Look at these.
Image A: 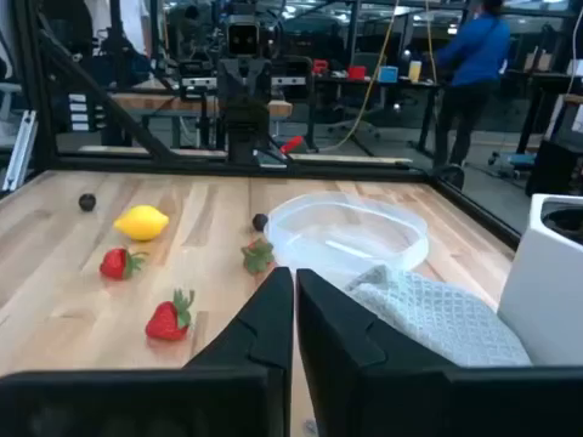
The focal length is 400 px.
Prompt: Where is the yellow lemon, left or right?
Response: left

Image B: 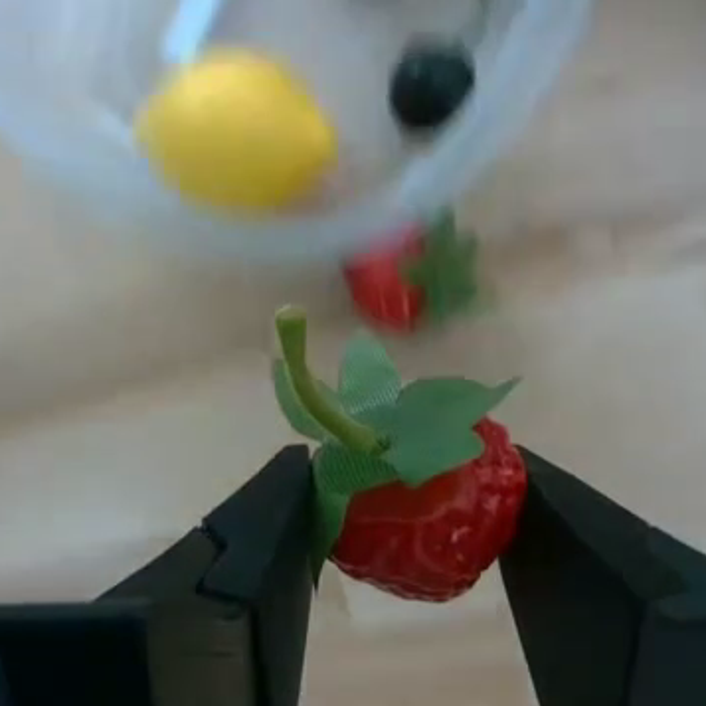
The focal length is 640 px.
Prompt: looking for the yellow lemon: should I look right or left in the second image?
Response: left

